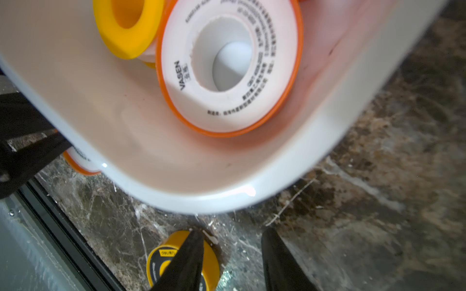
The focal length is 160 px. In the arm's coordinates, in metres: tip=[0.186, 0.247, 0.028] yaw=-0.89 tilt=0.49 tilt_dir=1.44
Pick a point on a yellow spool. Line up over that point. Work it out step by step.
Yellow spool: at (127, 19)
Where the gripper would land: (242, 219)
Offset right in the picture ≈ -0.066 m
Offset up in the picture ≈ 0.119 m
Picture right, in the arm's axes = (cos(yaw), sin(yaw)) = (cos(-0.89), sin(-0.89)) = (0.629, -0.777)
Picture up, in the arm's axes = (-sin(yaw), cos(yaw)) = (0.777, 0.629)
Move = offset right * picture right + offset up * picture up = -0.066 * (0.629, -0.777) + 0.119 * (0.777, 0.629) = (0.051, 0.126) m
Goal = tip + move = (0.186, 0.247) + (0.051, 0.126) = (0.237, 0.373) m
Distance to move = sqrt(0.051^2 + 0.126^2) = 0.136 m
Lined up already (within 0.02 m)? 0.136 >= 0.02, so no
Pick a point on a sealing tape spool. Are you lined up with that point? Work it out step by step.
Sealing tape spool: at (228, 52)
Where the gripper would land: (242, 219)
Offset right in the picture ≈ -0.007 m
Offset up in the picture ≈ 0.101 m
Picture right, in the arm's axes = (cos(yaw), sin(yaw)) = (cos(-0.89), sin(-0.89)) = (0.629, -0.777)
Picture up, in the arm's axes = (-sin(yaw), cos(yaw)) = (0.777, 0.629)
Move = offset right * picture right + offset up * picture up = -0.007 * (0.629, -0.777) + 0.101 * (0.777, 0.629) = (0.074, 0.069) m
Goal = tip + move = (0.186, 0.247) + (0.074, 0.069) = (0.260, 0.316) m
Distance to move = sqrt(0.074^2 + 0.069^2) = 0.101 m
Lined up (within 0.02 m)? 0.101 >= 0.02, so no
